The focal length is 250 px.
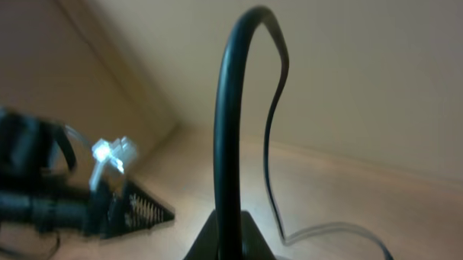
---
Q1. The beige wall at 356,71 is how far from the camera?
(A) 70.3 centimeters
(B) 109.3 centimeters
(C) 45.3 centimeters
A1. (C) 45.3 centimeters

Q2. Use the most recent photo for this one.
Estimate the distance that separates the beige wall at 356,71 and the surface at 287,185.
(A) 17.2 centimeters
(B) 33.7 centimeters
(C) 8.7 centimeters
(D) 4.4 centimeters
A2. (B) 33.7 centimeters

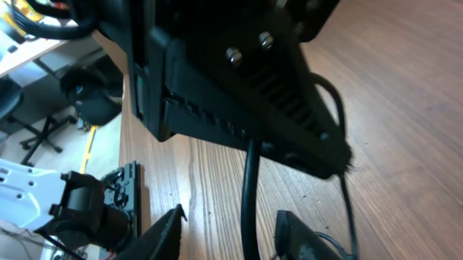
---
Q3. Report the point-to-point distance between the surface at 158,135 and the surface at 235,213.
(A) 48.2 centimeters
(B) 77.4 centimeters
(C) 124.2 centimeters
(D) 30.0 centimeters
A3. (D) 30.0 centimeters

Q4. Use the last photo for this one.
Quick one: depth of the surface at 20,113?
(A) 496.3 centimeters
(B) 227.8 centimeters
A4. (B) 227.8 centimeters

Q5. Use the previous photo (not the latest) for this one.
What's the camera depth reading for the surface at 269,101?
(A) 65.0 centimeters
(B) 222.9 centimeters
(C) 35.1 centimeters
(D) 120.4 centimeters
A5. (A) 65.0 centimeters

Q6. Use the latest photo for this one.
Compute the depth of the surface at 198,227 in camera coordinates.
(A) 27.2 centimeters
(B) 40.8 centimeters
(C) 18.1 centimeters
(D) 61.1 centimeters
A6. (B) 40.8 centimeters

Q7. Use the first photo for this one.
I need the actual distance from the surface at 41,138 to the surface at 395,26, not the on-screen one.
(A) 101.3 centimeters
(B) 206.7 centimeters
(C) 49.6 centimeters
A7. (C) 49.6 centimeters

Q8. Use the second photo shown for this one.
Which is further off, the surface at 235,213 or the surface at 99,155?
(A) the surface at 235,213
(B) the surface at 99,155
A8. (B) the surface at 99,155

